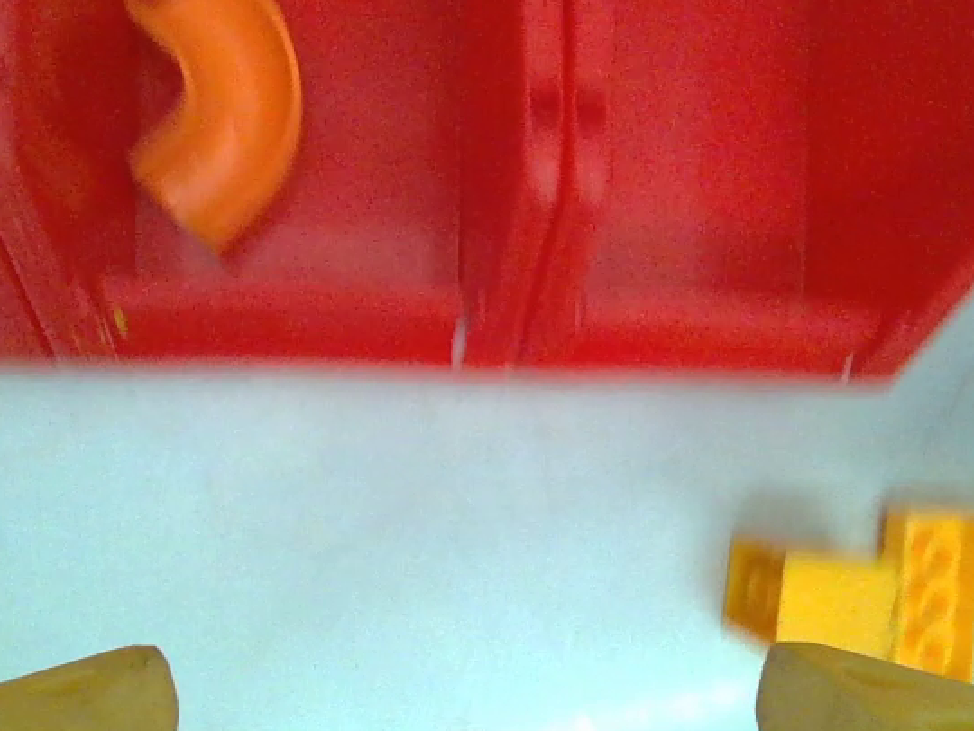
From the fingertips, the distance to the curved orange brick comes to 7 in.
